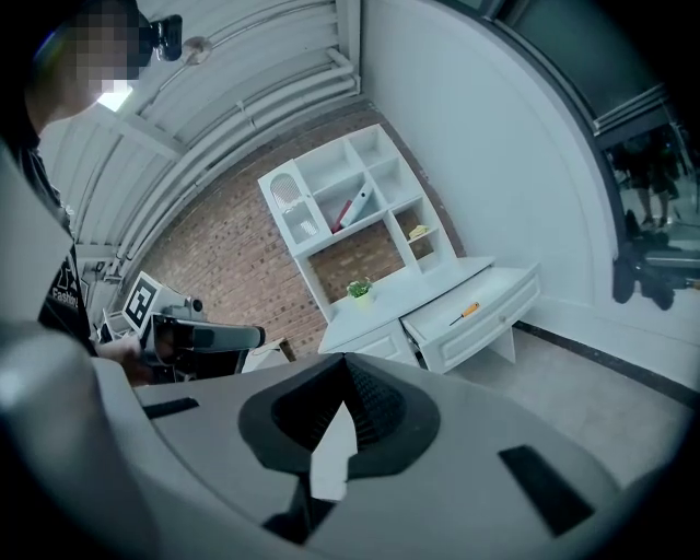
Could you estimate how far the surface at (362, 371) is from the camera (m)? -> 0.089 m
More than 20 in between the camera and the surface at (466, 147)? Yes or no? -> yes
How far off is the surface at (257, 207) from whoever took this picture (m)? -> 1.375 m
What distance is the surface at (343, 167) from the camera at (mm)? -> 1247 mm
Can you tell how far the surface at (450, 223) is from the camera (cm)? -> 133.8 cm
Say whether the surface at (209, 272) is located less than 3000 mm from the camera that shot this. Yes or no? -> yes
